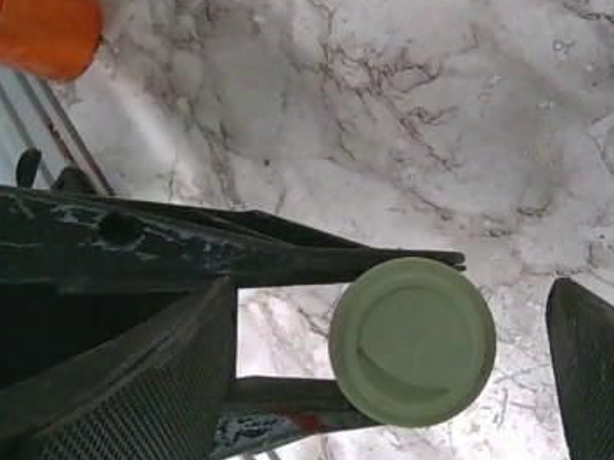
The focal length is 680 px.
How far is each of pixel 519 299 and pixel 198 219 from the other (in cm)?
19.3

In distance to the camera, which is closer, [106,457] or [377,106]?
[106,457]

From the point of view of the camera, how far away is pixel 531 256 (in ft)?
1.07

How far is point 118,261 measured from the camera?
15.6 centimetres

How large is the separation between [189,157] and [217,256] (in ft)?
1.15

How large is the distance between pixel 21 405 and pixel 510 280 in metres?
0.28

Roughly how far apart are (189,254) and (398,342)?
2.01 inches

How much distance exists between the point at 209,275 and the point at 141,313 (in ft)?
0.11

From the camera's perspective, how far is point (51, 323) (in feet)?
0.55

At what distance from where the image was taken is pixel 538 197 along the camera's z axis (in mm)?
326

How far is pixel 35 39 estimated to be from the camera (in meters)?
0.56

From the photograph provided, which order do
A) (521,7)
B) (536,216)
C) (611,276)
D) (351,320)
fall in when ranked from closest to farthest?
1. (351,320)
2. (611,276)
3. (536,216)
4. (521,7)

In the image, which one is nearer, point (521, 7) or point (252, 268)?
point (252, 268)

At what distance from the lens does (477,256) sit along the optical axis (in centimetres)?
34.3

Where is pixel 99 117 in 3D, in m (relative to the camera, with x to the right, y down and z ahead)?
(-0.166, -0.092, 0.579)

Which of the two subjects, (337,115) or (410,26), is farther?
(337,115)

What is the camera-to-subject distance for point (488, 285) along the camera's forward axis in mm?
338

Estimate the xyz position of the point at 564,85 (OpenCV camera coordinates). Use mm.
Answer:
(128, -72, 325)

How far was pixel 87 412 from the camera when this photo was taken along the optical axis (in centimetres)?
8.4

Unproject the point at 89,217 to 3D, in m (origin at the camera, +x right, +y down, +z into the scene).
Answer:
(-0.046, -0.003, 0.154)

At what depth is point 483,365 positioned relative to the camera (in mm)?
140

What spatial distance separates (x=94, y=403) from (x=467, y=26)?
32.9 centimetres

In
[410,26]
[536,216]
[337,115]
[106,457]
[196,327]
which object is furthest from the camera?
[337,115]
